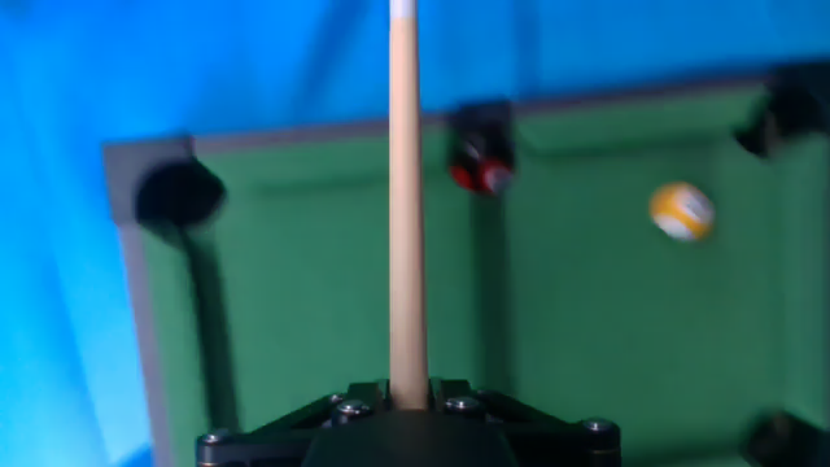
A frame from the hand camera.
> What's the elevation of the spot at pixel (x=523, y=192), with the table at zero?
0.0 centimeters
